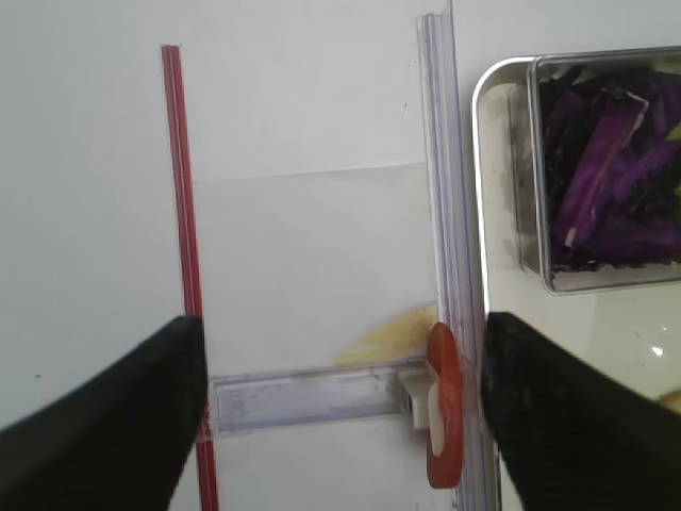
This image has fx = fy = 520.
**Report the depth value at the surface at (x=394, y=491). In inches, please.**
It's about 13.8 in away.

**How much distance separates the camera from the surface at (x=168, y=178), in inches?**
Maybe 13.1 in.

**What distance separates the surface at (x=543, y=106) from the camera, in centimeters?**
Maybe 31.3 cm.

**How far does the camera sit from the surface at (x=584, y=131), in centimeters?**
31.2 cm.

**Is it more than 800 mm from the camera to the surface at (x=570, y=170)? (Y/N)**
N

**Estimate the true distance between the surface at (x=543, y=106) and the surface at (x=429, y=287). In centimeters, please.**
Around 13.2 cm, point to point.

